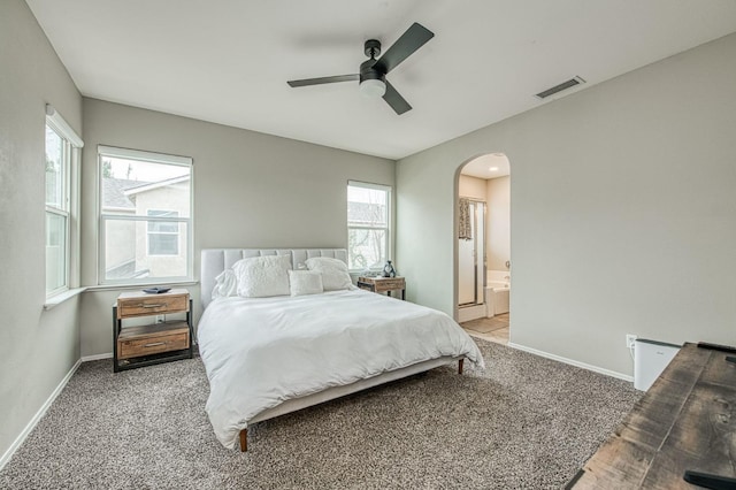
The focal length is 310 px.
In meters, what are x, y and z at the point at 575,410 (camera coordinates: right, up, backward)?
(1.53, -1.22, -2.32)

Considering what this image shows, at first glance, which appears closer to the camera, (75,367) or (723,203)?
(723,203)

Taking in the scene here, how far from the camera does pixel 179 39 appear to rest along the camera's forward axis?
7.73ft

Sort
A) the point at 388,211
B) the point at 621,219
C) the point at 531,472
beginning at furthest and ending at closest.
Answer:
1. the point at 388,211
2. the point at 621,219
3. the point at 531,472

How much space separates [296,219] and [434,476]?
3565 mm

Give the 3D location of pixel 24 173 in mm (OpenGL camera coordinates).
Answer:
(-2223, 466, -2033)

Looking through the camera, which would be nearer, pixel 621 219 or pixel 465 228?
pixel 621 219

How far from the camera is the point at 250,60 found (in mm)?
2607

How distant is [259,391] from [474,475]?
1.26 meters

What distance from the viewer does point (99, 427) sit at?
6.86 feet

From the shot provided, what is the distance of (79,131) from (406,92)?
332 centimetres

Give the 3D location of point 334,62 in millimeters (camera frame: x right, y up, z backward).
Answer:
(-283, 1523, -2623)

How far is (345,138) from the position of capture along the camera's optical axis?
449 centimetres

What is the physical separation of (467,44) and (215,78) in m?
2.22

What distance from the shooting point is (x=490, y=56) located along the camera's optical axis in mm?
2539

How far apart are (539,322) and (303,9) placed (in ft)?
11.9

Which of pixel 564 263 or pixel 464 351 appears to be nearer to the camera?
pixel 464 351

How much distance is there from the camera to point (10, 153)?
1.84m

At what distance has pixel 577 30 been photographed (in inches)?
87.7

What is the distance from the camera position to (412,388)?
2662 mm

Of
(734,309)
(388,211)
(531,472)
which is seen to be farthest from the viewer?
(388,211)

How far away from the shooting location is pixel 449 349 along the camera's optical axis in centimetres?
270

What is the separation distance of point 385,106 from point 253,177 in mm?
1988
